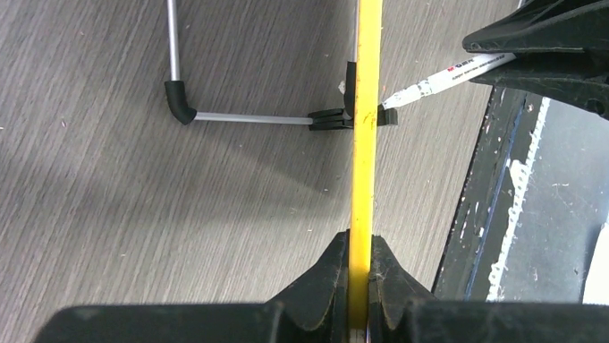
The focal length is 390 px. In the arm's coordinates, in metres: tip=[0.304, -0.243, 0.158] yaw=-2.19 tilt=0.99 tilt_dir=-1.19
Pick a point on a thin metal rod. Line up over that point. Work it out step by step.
Thin metal rod: pixel (175, 49)
Spot straight below the gripper: (224, 206)
Offset right in the image ≈ -0.028 m
Offset up in the image ≈ 0.097 m
Image right, in the arm's axes = (cos(yaw), sin(yaw)) = (cos(-2.19), sin(-2.19)) = (-0.580, -0.814)
Image up, in the arm's axes = (-sin(yaw), cos(yaw)) = (0.814, -0.580)
Move = offset right × image right + offset up × image up = -0.028 × (-0.580, -0.814) + 0.097 × (0.814, -0.580) = (0.095, -0.033) m
New position = tip + move = (0.304, -0.243) + (0.095, -0.033) = (0.399, -0.276) m
Length of the move = √(0.095² + (-0.033)²) = 0.101 m
Lined up to begin with (within 0.02 m)? 0.101 ≥ 0.02, so no
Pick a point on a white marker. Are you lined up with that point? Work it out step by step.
White marker: pixel (460, 72)
Spot straight below the gripper: (224, 206)
Offset right in the image ≈ 0.086 m
Offset up in the image ≈ 0.078 m
Image right, in the arm's axes = (cos(yaw), sin(yaw)) = (cos(-2.19), sin(-2.19)) = (-0.580, -0.814)
Image up, in the arm's axes = (-sin(yaw), cos(yaw)) = (0.814, -0.580)
Move = offset right × image right + offset up × image up = 0.086 × (-0.580, -0.814) + 0.078 × (0.814, -0.580) = (0.014, -0.115) m
New position = tip + move = (0.304, -0.243) + (0.014, -0.115) = (0.318, -0.358) m
Length of the move = √(0.014² + (-0.115)²) = 0.116 m
Lined up (within 0.02 m)? 0.116 ≥ 0.02, so no
